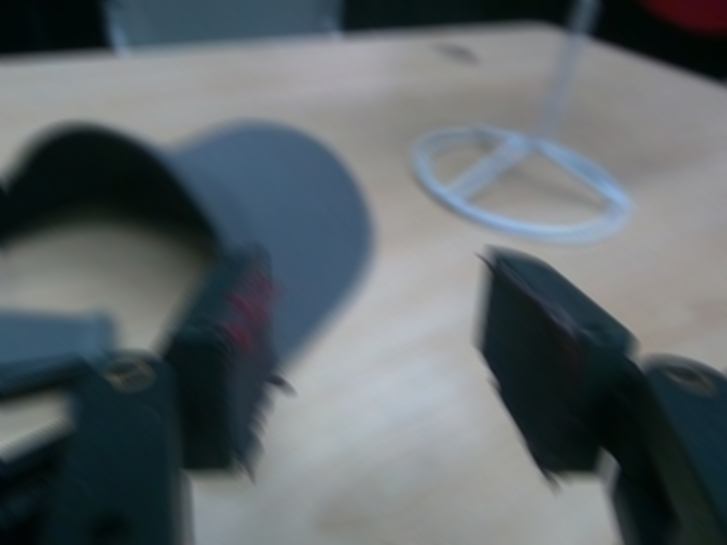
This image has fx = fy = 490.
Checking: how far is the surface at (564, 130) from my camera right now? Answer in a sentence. In camera coordinates, the surface at (564, 130) has a depth of 0.429 meters.
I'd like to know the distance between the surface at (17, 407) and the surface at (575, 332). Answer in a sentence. distance from the surface at (17, 407) to the surface at (575, 332) is roughly 0.183 meters
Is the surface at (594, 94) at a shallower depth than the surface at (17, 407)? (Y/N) N.
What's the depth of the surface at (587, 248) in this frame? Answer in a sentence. The distance from the camera to the surface at (587, 248) is 0.290 meters.
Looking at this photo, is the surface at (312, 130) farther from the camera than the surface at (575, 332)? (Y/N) Y.
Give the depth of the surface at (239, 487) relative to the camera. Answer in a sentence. The picture puts the surface at (239, 487) at a depth of 0.157 meters.
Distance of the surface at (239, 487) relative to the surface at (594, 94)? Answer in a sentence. Between the surface at (594, 94) and the surface at (239, 487), the distance is 0.516 meters.
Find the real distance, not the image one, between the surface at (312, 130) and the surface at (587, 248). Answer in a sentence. The real-world distance between the surface at (312, 130) and the surface at (587, 248) is approximately 0.207 meters.
